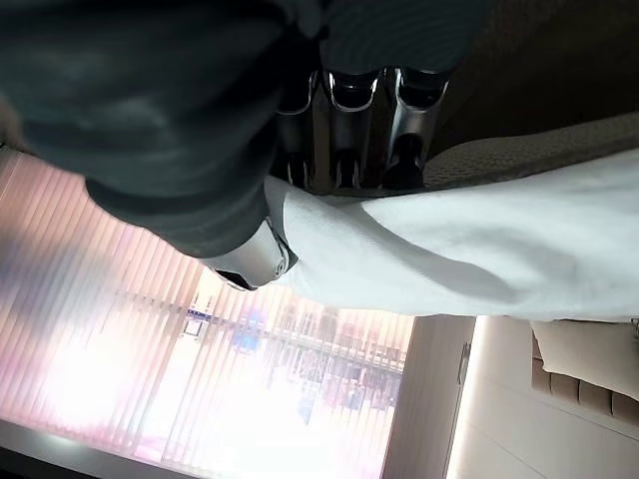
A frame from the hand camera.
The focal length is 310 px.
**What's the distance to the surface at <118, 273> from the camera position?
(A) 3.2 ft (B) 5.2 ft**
B

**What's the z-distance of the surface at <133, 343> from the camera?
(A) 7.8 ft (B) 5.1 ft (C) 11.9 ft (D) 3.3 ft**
B

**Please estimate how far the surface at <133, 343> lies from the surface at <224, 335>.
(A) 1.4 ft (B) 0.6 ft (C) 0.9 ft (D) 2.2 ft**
A

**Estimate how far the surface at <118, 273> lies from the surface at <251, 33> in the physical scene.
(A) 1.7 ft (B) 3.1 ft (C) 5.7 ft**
C

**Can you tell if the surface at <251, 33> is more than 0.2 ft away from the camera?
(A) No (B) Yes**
B

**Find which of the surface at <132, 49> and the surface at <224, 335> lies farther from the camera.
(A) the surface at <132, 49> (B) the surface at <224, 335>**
B

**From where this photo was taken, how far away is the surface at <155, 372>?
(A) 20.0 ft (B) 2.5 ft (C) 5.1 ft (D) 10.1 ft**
C

